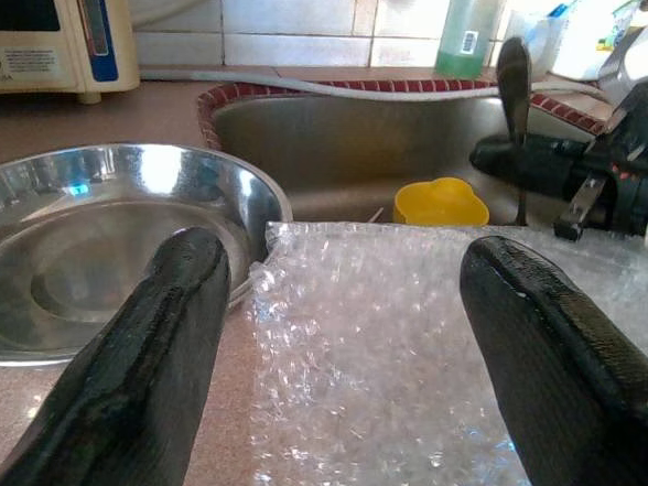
Of the surface at column 284, row 244 and the surface at column 111, row 12, the one in front from the camera's view is the surface at column 284, row 244.
The surface at column 36, row 265 lies at a distance from the surface at column 118, row 190 of about 0.064 m.
The surface at column 443, row 192 sits 0.529 m from the camera.
Between the surface at column 559, row 391 and the surface at column 118, row 190, the lens is nearest to the surface at column 559, row 391.
Measured from the camera, the surface at column 105, row 207 is 0.249 m away.
